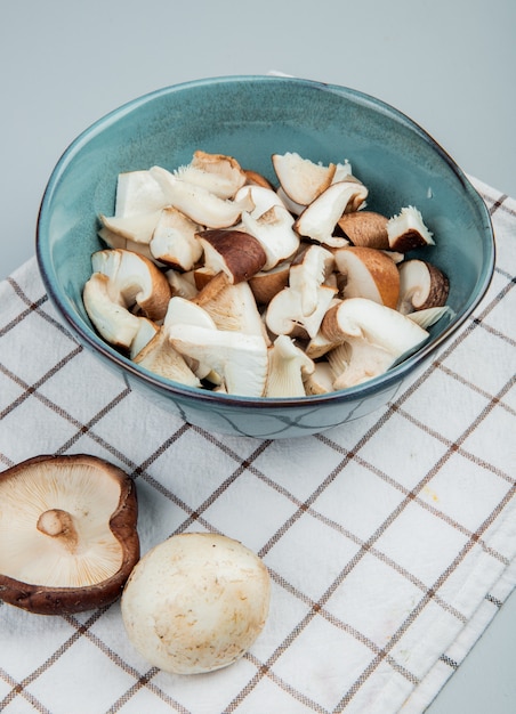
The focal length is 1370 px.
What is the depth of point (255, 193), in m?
0.58
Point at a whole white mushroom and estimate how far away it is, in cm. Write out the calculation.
Position in the image: (195, 602)
Edges: (131, 641), (263, 564)
Apparent size = √((263 − 131)² + (641 − 564)²) = 153 px
True size ≈ 5.7 cm
Depth = focal length × true size / apparent size = 1370 × 5.7 / 153 = 51.0 cm
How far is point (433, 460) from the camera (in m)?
0.57
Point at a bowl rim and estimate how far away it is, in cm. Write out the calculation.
Position in the image: (244, 399)
Edges: (35, 238), (491, 280)
Apparent size = √((491 − 35)² + (280 − 238)²) = 458 px
True size ≈ 16.9 cm
Depth = focal length × true size / apparent size = 1370 × 16.9 / 458 = 50.6 cm
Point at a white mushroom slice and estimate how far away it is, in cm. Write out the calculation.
Position in the image: (369, 338)
Edges: (328, 339), (427, 333)
Apparent size = √((427 − 328)² + (339 − 333)²) = 99 px
True size ≈ 3.9 cm
Depth = focal length × true size / apparent size = 1370 × 3.9 / 99 = 54.0 cm
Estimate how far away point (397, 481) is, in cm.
57.0
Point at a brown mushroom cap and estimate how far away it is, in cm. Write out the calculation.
Position in the image: (232, 253)
Edges: (196, 234), (263, 266)
Apparent size = √((263 − 196)² + (266 − 234)²) = 74 px
True size ≈ 2.9 cm
Depth = focal length × true size / apparent size = 1370 × 2.9 / 74 = 53.7 cm
